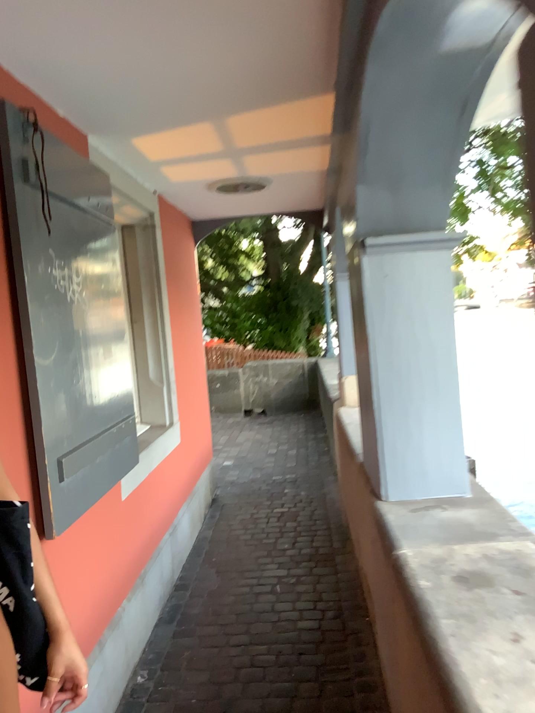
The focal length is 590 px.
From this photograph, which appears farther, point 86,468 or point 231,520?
point 231,520

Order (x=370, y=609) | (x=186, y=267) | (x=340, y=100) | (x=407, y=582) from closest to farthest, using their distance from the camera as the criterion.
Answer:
(x=407, y=582)
(x=340, y=100)
(x=370, y=609)
(x=186, y=267)

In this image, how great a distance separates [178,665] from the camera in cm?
239

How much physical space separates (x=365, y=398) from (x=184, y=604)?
4.53ft

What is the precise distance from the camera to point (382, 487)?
219 centimetres

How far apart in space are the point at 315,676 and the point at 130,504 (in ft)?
3.32

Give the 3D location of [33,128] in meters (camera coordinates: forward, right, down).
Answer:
(1.71, -0.67, -0.64)

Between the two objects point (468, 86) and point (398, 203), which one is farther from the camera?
point (398, 203)

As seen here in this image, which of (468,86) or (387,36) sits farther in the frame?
(468,86)

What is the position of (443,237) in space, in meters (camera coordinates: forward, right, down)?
(2.01, 0.60, -0.38)

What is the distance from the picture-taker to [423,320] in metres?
2.05

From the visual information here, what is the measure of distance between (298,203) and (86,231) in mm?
2448

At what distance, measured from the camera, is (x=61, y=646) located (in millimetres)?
1062

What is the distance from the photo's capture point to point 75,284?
1.98 meters

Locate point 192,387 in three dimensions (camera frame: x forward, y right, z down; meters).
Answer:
(4.20, -0.53, 0.27)

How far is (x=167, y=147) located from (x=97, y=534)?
170 centimetres

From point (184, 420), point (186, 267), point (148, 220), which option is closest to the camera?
point (148, 220)

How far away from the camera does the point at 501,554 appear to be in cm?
158

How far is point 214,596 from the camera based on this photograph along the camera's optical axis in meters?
2.94

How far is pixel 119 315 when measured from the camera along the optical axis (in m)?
2.52

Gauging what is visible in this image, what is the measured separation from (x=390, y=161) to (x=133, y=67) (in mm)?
839

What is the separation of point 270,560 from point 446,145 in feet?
7.95

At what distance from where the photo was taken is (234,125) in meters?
2.46
